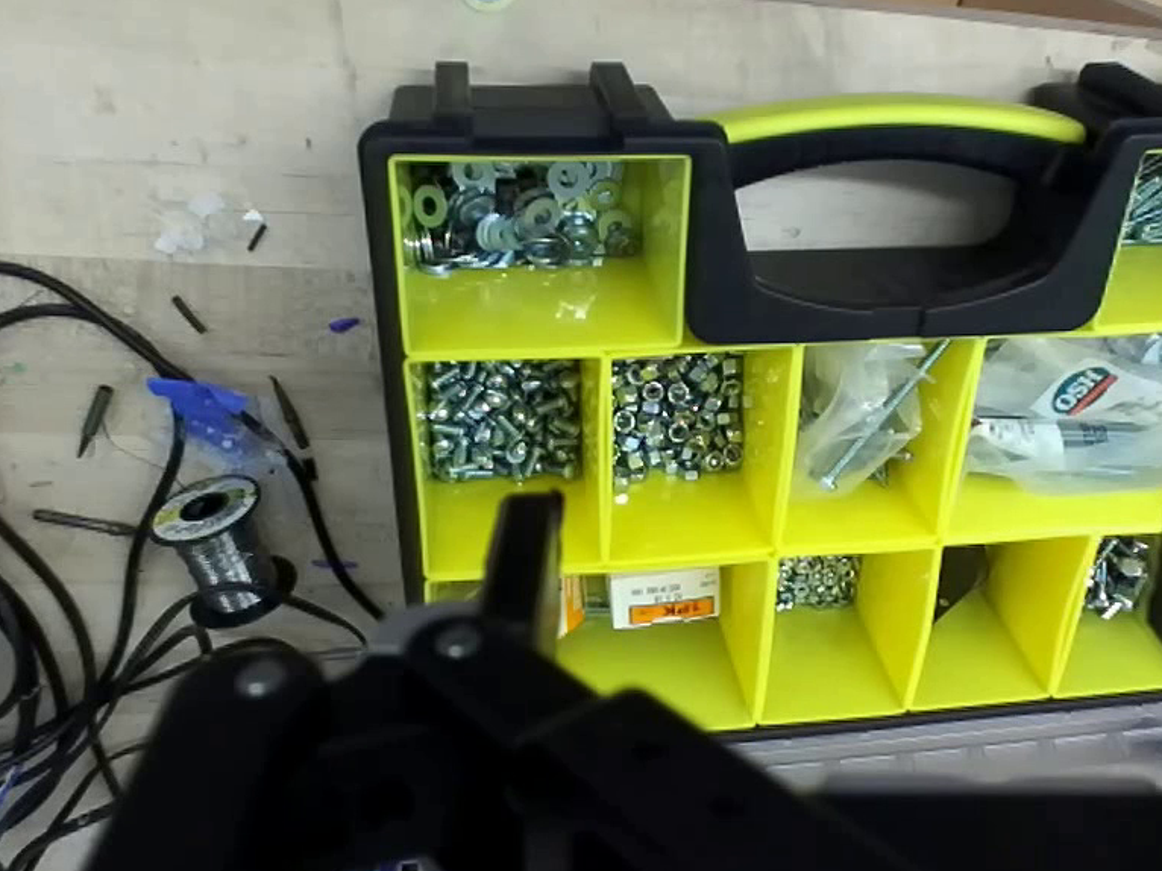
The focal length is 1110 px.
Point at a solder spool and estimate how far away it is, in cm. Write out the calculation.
Pixel: (204, 521)
Opposite edges: (194, 483), (250, 621)
Size in pixels = √((250 - 194)² + (621 - 483)²) = 149 px
Real size ≈ 7.4 cm
Distance = focal length · real size / size in pixels = 1110 · 7.4 / 149 = 55.1 cm
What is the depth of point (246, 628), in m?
0.609
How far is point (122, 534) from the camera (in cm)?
57.4
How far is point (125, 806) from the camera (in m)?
0.090
